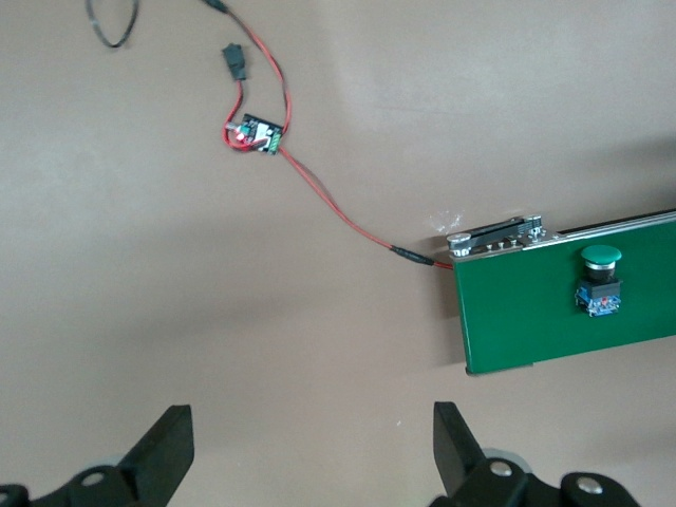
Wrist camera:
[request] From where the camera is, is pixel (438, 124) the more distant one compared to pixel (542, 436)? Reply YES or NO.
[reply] NO
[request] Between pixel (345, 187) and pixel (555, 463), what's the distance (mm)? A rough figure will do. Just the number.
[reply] 534
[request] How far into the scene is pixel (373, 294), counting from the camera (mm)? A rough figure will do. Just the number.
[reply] 552
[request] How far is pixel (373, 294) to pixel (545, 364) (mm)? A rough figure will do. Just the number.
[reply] 275
